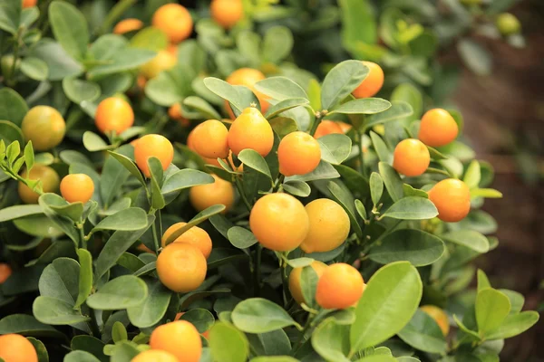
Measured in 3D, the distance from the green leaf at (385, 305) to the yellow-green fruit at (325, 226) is 2 inches.
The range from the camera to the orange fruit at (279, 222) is 21 inches.
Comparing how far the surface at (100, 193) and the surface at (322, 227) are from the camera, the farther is the surface at (100, 193).
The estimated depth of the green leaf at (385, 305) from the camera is 21 inches.
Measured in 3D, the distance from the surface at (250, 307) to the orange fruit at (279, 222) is 2 inches.
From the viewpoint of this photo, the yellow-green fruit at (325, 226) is 22 inches away.
